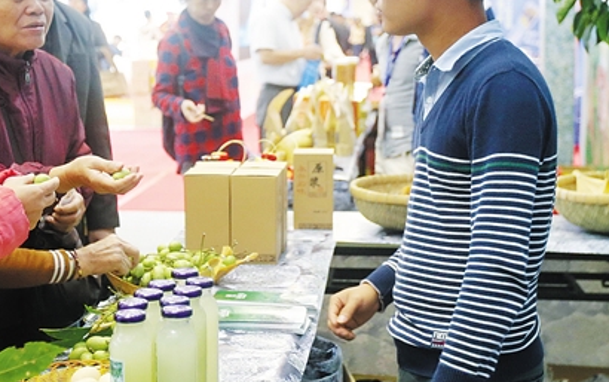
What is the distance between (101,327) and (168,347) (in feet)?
2.25

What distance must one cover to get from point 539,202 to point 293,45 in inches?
187

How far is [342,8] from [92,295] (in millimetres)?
16950

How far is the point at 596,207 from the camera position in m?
3.13

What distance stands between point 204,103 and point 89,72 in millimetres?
1699

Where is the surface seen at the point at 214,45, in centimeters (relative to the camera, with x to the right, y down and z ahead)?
(-45, -73, 475)

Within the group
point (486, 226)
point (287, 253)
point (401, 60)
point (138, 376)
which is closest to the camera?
point (138, 376)

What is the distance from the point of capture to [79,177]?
6.82 feet

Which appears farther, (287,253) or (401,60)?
(401,60)

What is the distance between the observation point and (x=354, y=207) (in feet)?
13.6

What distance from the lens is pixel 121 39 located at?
11.5 metres

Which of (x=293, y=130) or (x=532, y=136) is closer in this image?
(x=532, y=136)

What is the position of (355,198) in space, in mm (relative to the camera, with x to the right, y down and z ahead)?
(178, 26, 3362)

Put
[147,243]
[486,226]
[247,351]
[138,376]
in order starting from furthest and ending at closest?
1. [147,243]
2. [247,351]
3. [486,226]
4. [138,376]

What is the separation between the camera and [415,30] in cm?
184

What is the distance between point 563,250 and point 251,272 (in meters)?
1.04

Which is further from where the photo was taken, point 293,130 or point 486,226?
point 293,130

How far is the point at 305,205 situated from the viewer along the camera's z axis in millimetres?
3303

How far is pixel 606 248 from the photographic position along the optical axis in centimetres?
306

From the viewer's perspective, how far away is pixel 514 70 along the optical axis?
165 centimetres

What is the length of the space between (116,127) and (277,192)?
8.14 metres

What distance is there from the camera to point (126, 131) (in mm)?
10368

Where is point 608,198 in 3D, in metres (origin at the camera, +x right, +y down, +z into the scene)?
(0.95, 0.02, 3.09)
